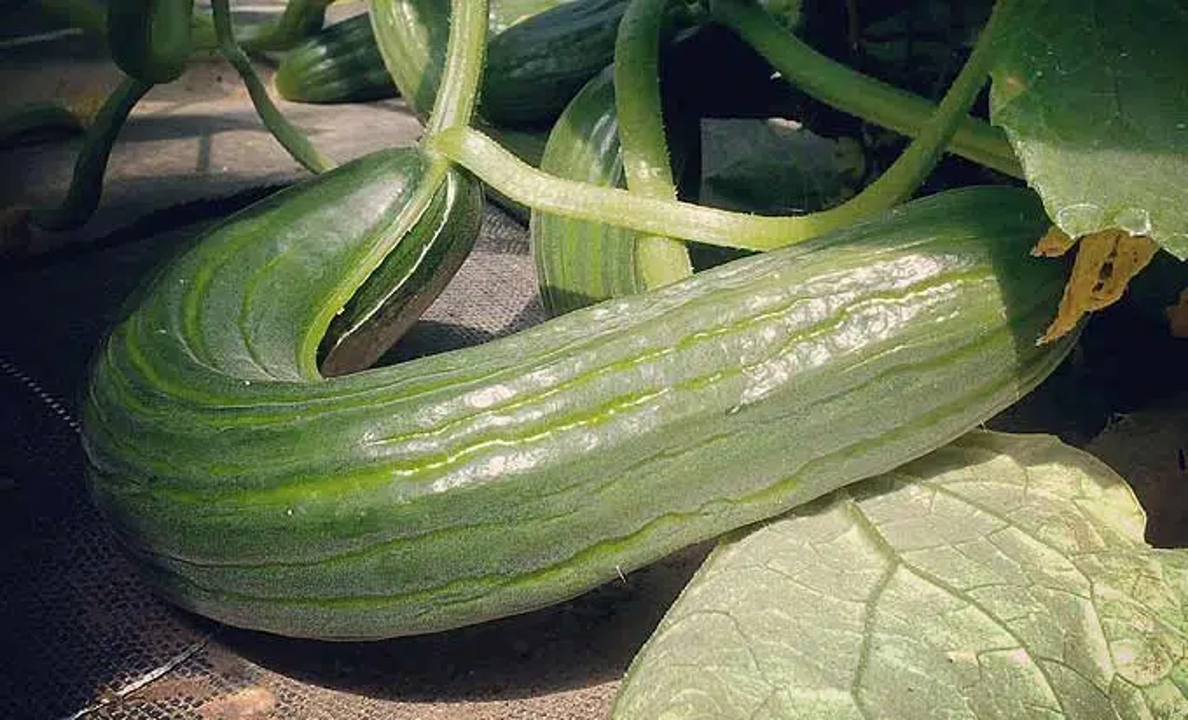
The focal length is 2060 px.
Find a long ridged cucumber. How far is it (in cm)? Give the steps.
Position in the image: (538, 411)
Opposite edges: (91, 488), (1063, 341)
Size in pixels = √((1063 - 91)² + (488 - 341)²) = 983 px
Real size ≈ 20.3 cm
Distance = focal length · real size / size in pixels = 2060 · 20.3 / 983 = 42.5 cm
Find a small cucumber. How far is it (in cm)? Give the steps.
Position in the image: (336, 67)
Opposite edges: (273, 79), (381, 58)
Size in pixels = √((381 - 273)² + (79 - 58)²) = 110 px
Real size ≈ 4.7 cm
Distance = focal length · real size / size in pixels = 2060 · 4.7 / 110 = 88.0 cm
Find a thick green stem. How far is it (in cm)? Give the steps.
Position in the image: (614, 198)
Opposite edges: (428, 142), (820, 233)
Size in pixels = √((820 - 428)² + (233 - 142)²) = 402 px
Real size ≈ 9.5 cm
Distance = focal length · real size / size in pixels = 2060 · 9.5 / 402 = 48.7 cm
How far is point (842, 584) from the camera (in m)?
0.423
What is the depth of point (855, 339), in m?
0.427
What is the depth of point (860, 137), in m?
0.571
